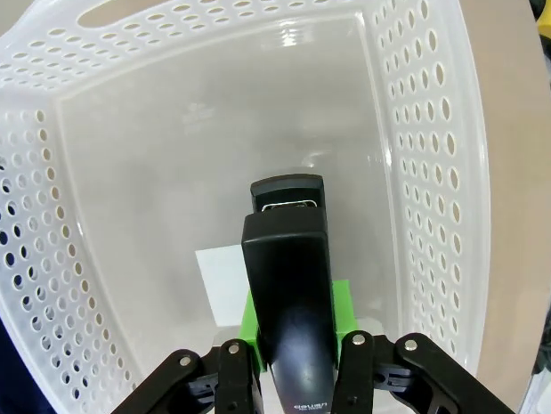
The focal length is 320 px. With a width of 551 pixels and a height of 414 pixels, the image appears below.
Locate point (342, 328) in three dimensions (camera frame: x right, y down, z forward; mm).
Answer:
(25, 45, 112)

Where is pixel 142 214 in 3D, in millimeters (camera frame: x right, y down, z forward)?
(-74, 4, 170)

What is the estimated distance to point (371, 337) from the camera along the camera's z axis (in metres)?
0.101

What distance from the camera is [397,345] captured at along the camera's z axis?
0.096 metres

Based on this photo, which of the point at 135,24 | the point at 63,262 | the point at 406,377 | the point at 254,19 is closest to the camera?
the point at 406,377

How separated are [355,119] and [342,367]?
113 mm

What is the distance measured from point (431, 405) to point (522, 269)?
0.146 meters

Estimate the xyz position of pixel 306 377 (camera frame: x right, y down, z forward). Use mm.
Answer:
(13, 69, 117)

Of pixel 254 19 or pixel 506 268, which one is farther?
pixel 506 268

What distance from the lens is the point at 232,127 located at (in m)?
0.157

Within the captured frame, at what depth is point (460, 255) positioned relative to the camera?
0.347 feet

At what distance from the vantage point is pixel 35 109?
0.466 ft

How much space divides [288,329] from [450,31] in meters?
0.114

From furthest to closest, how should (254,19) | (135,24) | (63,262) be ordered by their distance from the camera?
1. (63,262)
2. (254,19)
3. (135,24)

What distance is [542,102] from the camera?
14.2cm

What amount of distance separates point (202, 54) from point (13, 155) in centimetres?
11.4

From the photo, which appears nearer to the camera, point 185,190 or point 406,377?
point 406,377

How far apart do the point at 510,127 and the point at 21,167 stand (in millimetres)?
273

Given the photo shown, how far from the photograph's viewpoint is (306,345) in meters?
0.111

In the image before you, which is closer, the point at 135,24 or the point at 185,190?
the point at 135,24

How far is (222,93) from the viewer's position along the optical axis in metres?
0.153

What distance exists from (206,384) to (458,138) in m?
0.117

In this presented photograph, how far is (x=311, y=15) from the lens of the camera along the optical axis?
0.139 metres
